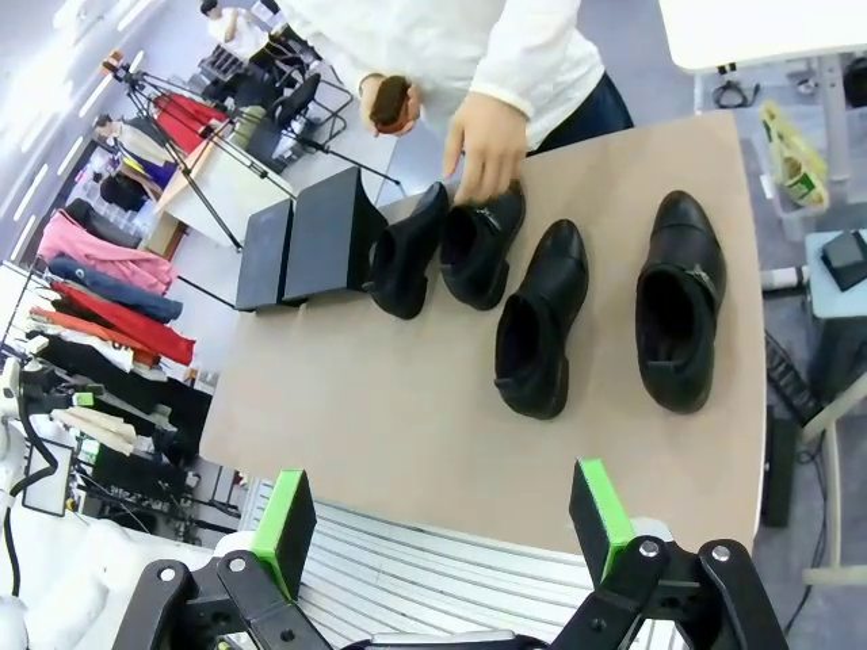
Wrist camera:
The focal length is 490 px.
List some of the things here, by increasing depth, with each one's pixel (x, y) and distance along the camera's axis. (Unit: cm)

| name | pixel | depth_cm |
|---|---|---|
| black leather shoe | [682, 280] | 43.8 |
| black leather shoe | [531, 364] | 53.5 |
| black leather shoe | [477, 241] | 66.0 |
| black box | [844, 256] | 71.3 |
| black leather shoe | [403, 252] | 76.3 |
| black box | [336, 226] | 91.8 |
| yellow plastic bag | [797, 167] | 105.2 |
| black box | [262, 280] | 108.2 |
| red garment | [155, 336] | 200.2 |
| blue denim garment | [160, 309] | 200.9 |
| pink garment | [148, 271] | 201.7 |
| red garment | [183, 118] | 340.0 |
| black office chair | [285, 110] | 377.0 |

